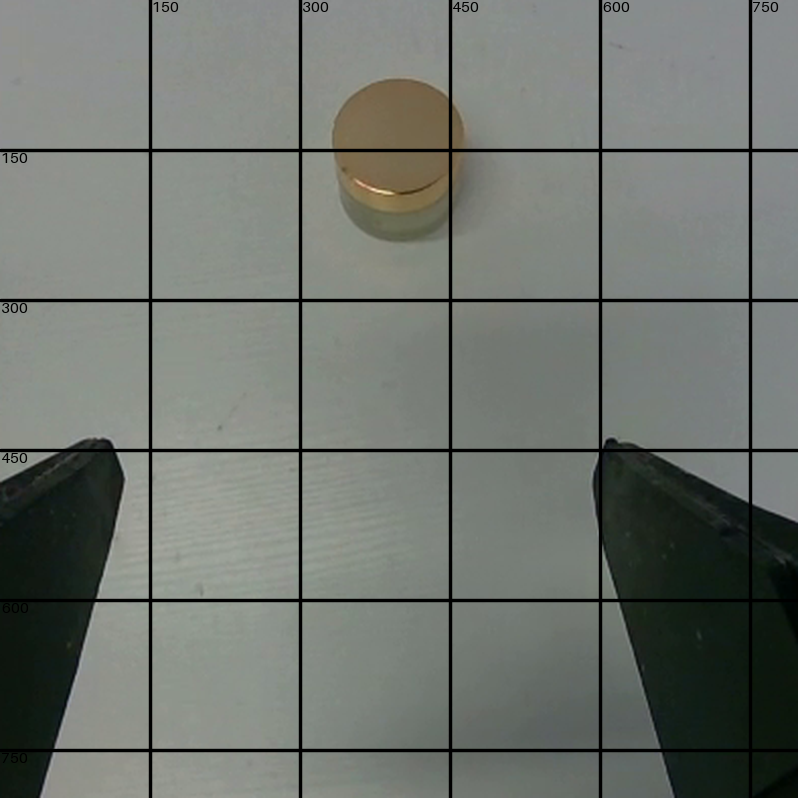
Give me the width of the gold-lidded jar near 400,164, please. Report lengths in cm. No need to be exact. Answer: 5 cm.
